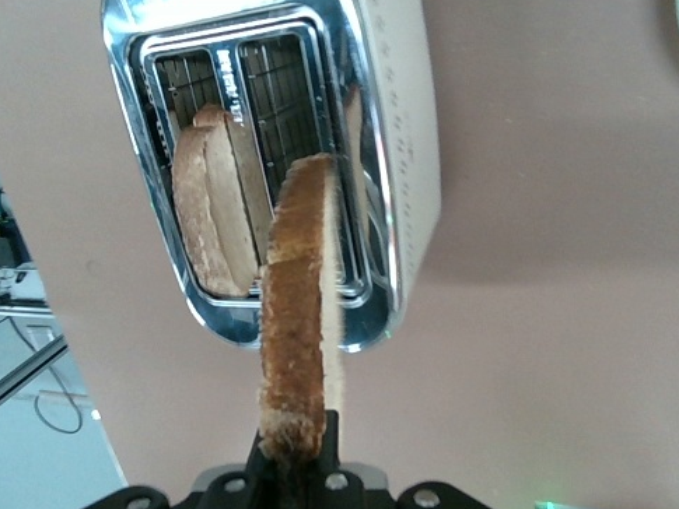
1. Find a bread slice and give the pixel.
(298, 302)
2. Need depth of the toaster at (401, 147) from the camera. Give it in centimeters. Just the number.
30.7
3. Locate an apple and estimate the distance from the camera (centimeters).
not visible
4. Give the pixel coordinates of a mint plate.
not in the image
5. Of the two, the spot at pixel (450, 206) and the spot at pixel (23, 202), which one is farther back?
spot at pixel (23, 202)
